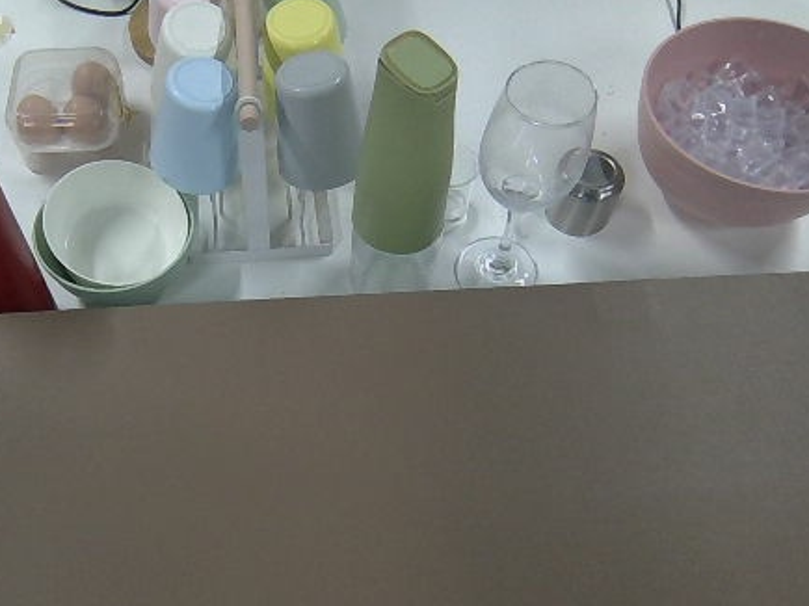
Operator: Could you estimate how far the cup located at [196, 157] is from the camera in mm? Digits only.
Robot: 665
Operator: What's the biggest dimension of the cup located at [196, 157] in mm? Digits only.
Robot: 102
